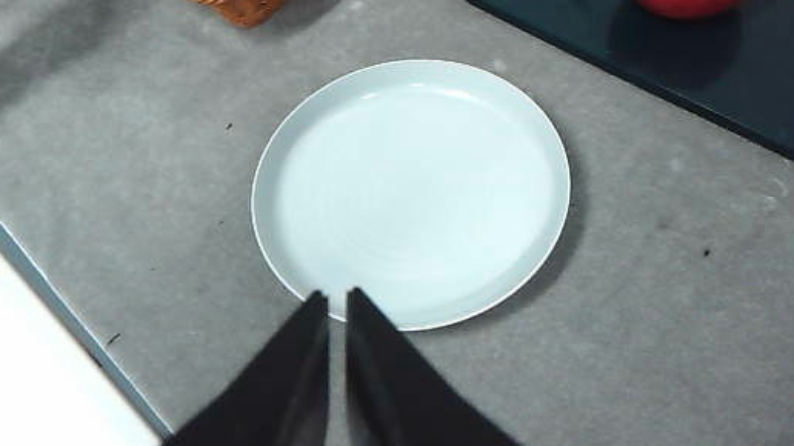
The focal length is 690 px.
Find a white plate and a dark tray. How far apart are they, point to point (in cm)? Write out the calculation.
White plate: at (411, 185), depth: about 41.6 cm
Dark tray: at (737, 66), depth: about 41.6 cm
Gap in the image plane: about 20.6 cm
Depth gap = 41.6 - 41.6 = 0.0 cm
Distance = sqrt(gap in the image plane^2 + depth gap^2) = sqrt(20.6^2 + 0.0^2) = 20.6 cm
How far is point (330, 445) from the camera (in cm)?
34.5
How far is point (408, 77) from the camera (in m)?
0.456
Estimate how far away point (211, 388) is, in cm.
37.4
